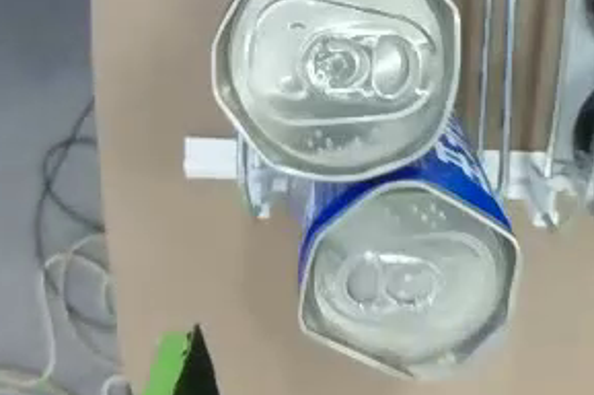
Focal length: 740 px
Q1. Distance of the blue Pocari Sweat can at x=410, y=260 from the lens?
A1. Roughly 16.3 cm from the viewpoint.

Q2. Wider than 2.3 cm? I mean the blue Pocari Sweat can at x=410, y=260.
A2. Yes.

